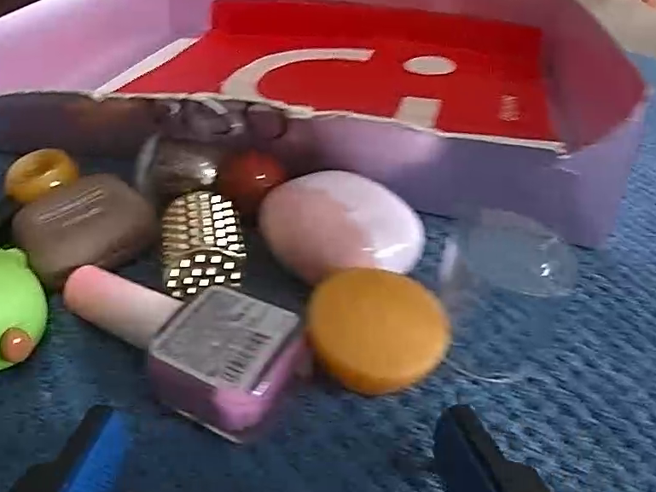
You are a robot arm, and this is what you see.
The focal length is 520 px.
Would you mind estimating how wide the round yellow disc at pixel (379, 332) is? 38 millimetres
